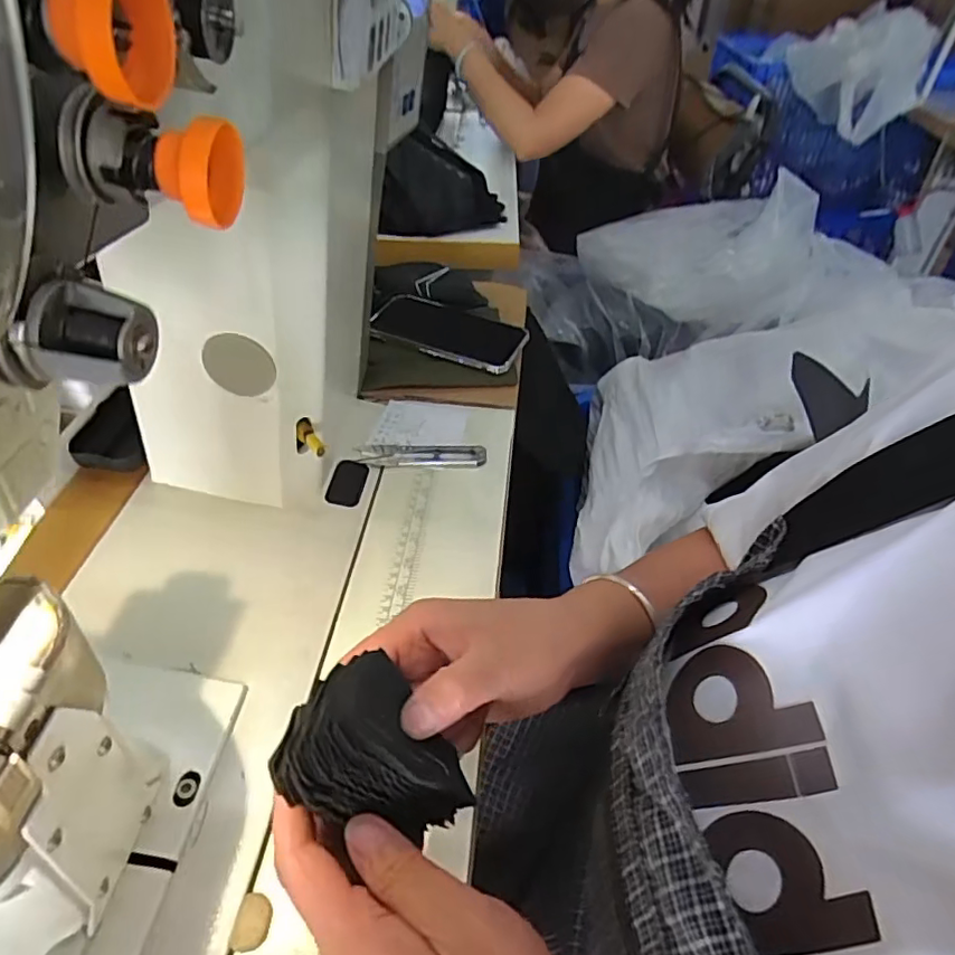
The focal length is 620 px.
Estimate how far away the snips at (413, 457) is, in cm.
55.2
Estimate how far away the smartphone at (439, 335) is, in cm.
66.6
